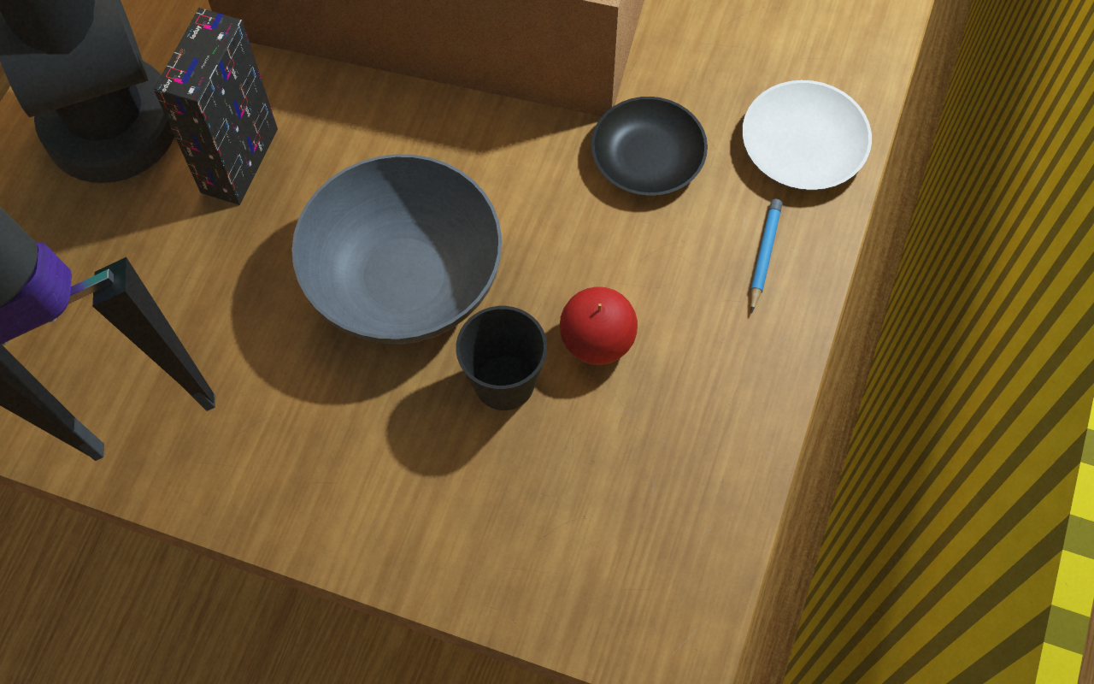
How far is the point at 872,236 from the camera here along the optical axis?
7.730 ft

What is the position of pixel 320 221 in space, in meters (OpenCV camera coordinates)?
(-0.205, -0.109, 1.261)

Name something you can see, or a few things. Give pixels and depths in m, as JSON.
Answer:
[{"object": "bowl", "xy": [807, 134], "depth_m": 1.335}]

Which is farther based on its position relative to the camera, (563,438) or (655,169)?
(655,169)

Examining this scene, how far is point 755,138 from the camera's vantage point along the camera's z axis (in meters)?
1.326

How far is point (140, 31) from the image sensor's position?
1396 mm

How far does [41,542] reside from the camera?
2.144 metres

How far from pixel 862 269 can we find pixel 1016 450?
1.429m

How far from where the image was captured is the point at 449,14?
1.263 metres

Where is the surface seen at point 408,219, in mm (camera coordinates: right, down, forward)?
(-128, -114, 1294)

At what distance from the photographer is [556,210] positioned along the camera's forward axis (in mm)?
1307

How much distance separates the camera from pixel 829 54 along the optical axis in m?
1.379

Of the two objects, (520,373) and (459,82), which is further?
(459,82)

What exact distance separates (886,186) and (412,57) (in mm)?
1273

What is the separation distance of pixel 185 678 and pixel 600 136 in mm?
1164

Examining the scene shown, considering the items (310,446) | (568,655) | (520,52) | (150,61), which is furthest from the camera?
(150,61)

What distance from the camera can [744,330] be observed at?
125.5 cm

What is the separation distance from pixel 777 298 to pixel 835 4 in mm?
339
